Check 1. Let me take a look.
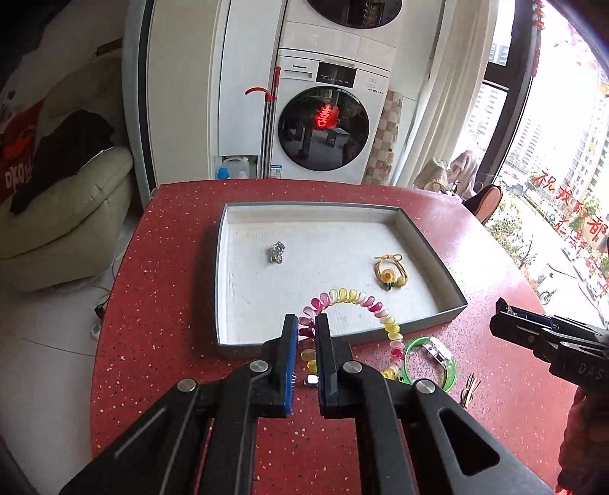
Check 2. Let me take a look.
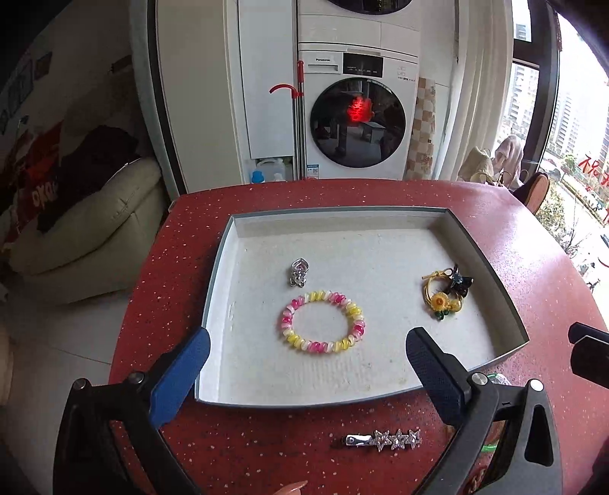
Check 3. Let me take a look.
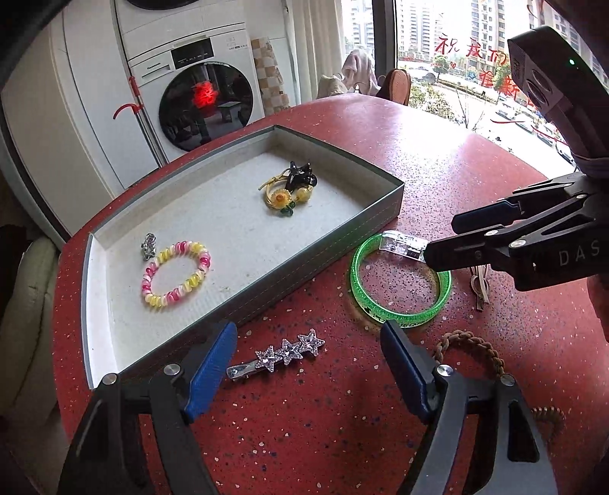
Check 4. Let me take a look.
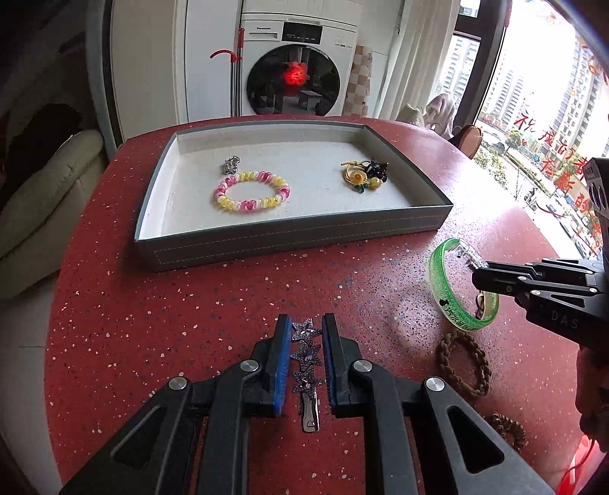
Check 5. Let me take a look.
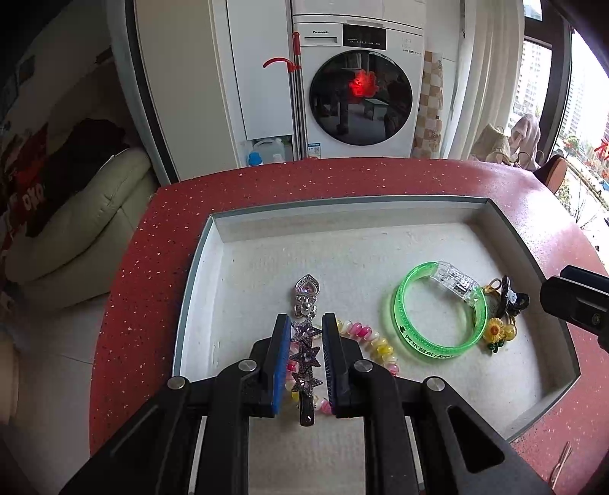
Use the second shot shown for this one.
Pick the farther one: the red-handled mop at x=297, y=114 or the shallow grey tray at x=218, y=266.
the red-handled mop
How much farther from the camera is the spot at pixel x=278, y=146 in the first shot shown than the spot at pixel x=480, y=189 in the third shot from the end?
0.891 m
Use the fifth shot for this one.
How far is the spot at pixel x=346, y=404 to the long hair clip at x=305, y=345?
0.071 m
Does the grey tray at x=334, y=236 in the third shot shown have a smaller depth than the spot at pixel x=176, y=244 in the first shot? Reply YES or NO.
YES
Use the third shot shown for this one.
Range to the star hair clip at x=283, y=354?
0.131 m
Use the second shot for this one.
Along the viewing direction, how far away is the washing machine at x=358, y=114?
0.956 m
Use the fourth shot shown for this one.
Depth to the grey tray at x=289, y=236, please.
0.171 m
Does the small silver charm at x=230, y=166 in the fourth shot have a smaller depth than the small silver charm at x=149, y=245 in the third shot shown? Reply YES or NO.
NO
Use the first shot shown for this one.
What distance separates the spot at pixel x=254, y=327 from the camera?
0.224 m
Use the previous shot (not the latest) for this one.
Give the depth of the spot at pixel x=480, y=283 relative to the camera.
0.152 m
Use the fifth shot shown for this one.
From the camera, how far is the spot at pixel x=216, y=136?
0.689 m
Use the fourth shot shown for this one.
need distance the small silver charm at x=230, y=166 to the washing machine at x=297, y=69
1.061 m
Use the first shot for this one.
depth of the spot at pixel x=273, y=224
0.339 m
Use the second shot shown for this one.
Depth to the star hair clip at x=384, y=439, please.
0.125 m
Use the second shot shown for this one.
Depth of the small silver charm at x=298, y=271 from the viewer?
0.236 m
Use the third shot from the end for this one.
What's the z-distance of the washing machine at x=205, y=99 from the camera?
0.856 m
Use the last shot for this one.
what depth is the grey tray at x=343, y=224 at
0.208 m
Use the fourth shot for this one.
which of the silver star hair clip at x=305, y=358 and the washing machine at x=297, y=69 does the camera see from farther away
the washing machine
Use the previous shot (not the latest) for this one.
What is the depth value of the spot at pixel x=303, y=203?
0.221 m
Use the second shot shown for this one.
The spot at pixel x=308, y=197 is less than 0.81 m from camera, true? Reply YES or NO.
YES
